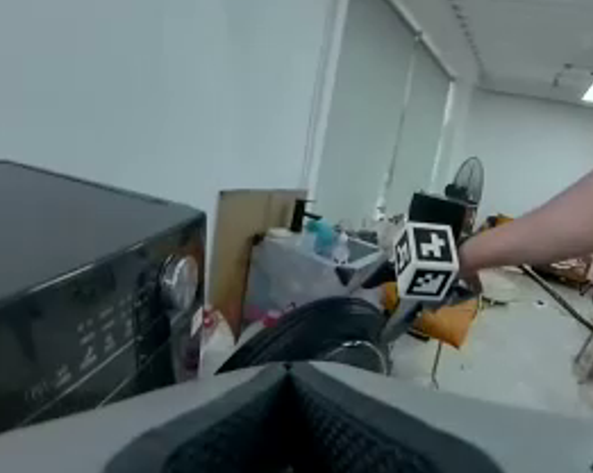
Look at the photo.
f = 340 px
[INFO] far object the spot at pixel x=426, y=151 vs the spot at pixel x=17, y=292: spot at pixel x=426, y=151
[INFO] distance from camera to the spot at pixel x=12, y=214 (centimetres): 29.8
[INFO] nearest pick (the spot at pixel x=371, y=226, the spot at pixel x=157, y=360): spot at pixel x=157, y=360
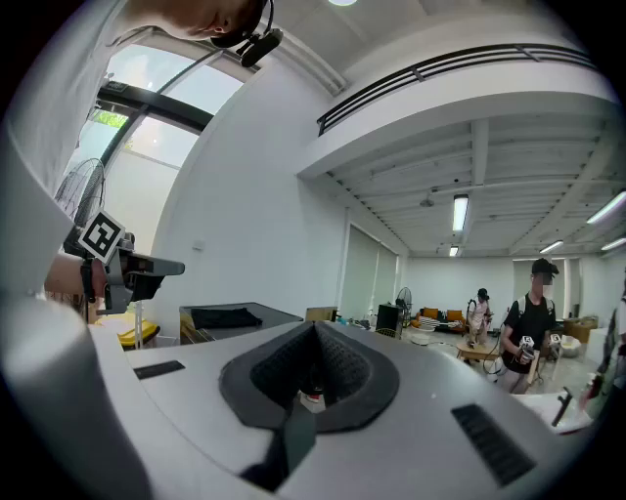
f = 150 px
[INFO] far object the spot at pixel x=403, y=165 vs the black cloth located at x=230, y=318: spot at pixel x=403, y=165
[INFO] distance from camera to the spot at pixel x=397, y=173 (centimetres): 176.0
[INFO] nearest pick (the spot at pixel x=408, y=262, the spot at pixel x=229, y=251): spot at pixel x=229, y=251
